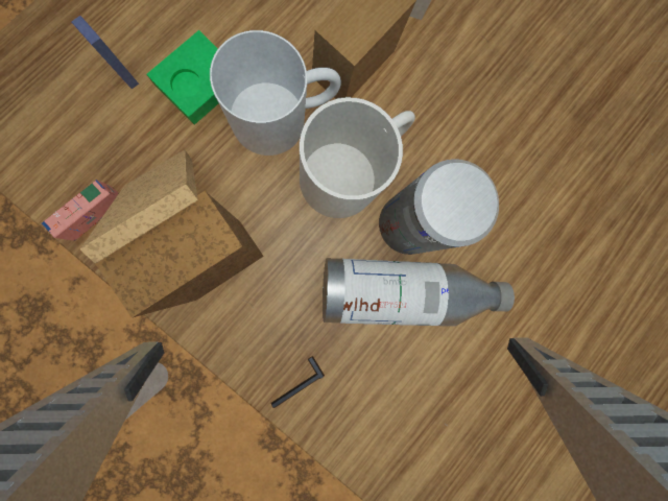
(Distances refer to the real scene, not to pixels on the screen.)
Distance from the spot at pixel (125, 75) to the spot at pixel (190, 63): 2.4 in
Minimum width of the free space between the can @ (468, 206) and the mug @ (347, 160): 0.6 in
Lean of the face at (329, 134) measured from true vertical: 0 deg
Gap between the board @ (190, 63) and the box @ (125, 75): 0.6 in
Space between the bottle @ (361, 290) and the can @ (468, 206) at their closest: 0.4 in
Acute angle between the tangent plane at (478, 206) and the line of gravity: 90 deg
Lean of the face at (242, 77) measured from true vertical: 1 deg
